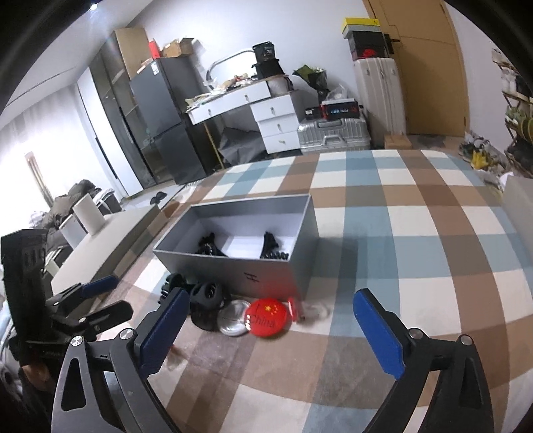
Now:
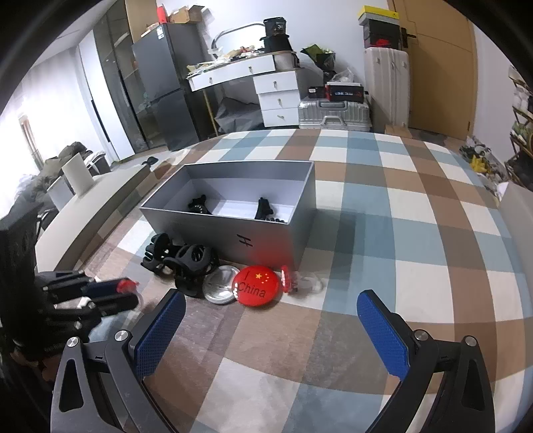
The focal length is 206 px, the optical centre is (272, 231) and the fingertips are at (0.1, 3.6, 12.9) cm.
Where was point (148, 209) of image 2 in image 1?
[160, 252]
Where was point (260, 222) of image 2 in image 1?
[263, 261]
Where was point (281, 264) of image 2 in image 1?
[288, 296]
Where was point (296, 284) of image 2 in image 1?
[303, 314]
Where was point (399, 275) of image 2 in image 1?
[403, 293]
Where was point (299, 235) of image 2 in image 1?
[302, 267]
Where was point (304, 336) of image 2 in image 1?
[313, 360]
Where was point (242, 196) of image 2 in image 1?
[249, 231]
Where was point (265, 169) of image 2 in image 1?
[266, 206]
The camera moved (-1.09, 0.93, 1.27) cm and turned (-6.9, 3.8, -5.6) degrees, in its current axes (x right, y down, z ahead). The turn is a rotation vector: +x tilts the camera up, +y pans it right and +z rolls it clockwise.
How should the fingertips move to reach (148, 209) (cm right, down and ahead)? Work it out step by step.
Same point in image 1: (160, 252)
Lens distortion: too large to triangulate
Estimated depth: about 19.8 cm
Right of the camera: about -13.9 cm
Down from the camera: about -2.4 cm
Offset = (right, down, depth) - fingertips = (-13.9, -2.4, 19.8) - (0.1, 3.6, 12.9) = (-14.0, -6.0, 6.9) cm
Between the fingers? no
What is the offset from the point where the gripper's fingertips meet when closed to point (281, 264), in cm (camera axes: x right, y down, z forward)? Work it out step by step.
Same point in image 1: (288, 296)
Lens distortion: small
With the camera's turn undone = (288, 296) rotated by (6.9, -3.8, 5.6) degrees = (269, 270)
Shift in x = 269 - 281 = -12 px
Pixels from centre = 269 - 272 = -3 px
Depth = (focal length * move right - pixels from centre * move ahead) / shift = (206 * (-1.09) - (-3) * 1.27) / (-12) = (-224.54 - (-3.81)) / (-12) = -220.73 / (-12) = 18.4 cm
Right of the camera = (x - centre x) * depth / focal length = (281 - 272) * 18.4 / 206 = 0.8 cm
Down from the camera = (y - centre y) * depth / focal length = (264 - 231) * 18.4 / 206 = 2.9 cm
Offset = (right, down, depth) - fingertips = (0.8, 2.9, 18.4) - (0.1, 3.6, 12.9) = (0.7, -0.7, 5.5) cm
Between the fingers? no
